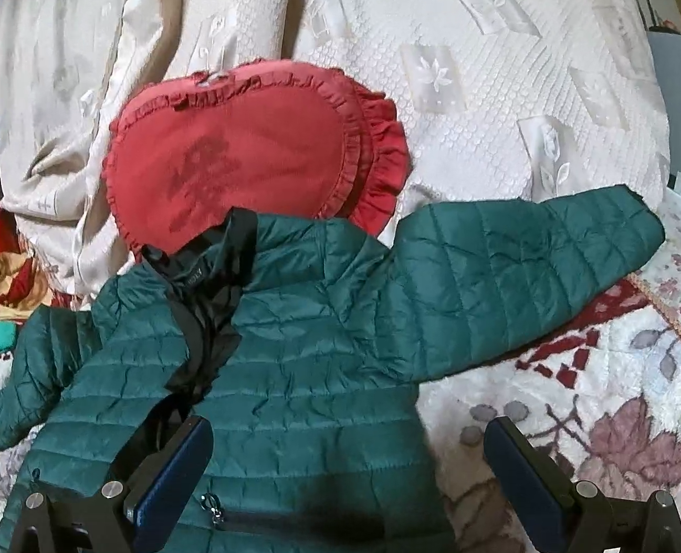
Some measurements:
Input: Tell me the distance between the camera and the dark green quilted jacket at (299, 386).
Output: 28.0 cm.
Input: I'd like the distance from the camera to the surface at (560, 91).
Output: 37.4 cm.
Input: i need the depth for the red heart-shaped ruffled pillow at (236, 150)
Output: 35.7 cm.
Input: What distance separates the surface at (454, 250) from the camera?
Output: 30.7 cm.
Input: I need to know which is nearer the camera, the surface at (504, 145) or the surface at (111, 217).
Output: The surface at (504, 145).
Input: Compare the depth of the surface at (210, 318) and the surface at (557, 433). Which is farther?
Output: The surface at (210, 318).
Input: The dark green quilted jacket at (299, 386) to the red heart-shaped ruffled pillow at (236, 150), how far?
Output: 28.0 cm.
